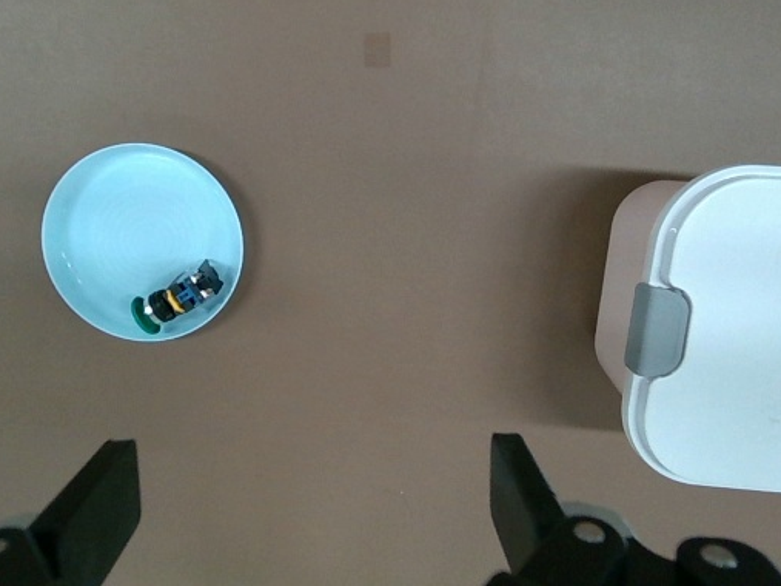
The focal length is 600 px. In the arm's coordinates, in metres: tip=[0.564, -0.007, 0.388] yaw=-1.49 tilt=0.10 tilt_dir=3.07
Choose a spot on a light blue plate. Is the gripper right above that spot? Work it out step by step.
Light blue plate: at (137, 215)
Spot straight below the gripper: (351, 212)
Offset right in the picture ≈ -0.198 m
Offset up in the picture ≈ 0.001 m
Picture right, in the arm's axes = (cos(yaw), sin(yaw)) = (cos(-1.49), sin(-1.49)) = (0.081, -0.997)
Picture up, in the arm's axes = (-sin(yaw), cos(yaw)) = (0.997, 0.081)
Move = offset right × picture right + offset up × picture up = -0.198 × (0.081, -0.997) + 0.001 × (0.997, 0.081) = (-0.015, 0.197) m
Target = tip + move = (0.564, -0.007) + (-0.015, 0.197) = (0.549, 0.190) m
Distance to move = √((-0.015)² + 0.197²) = 0.198 m
Lined up (within 0.02 m)? 0.198 ≥ 0.02, so no
